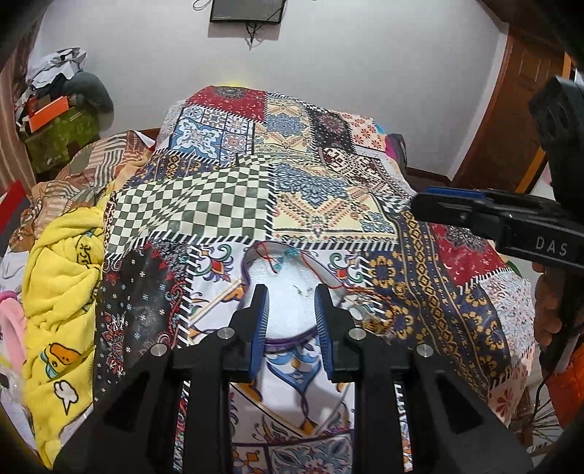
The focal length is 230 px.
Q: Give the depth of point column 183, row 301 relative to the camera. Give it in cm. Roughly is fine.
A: 19 cm
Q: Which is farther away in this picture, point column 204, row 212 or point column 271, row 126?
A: point column 271, row 126
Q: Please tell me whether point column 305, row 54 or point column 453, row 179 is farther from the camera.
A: point column 453, row 179
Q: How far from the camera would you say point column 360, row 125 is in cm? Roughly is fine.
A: 71 cm
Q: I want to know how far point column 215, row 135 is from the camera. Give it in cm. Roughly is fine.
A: 51 cm
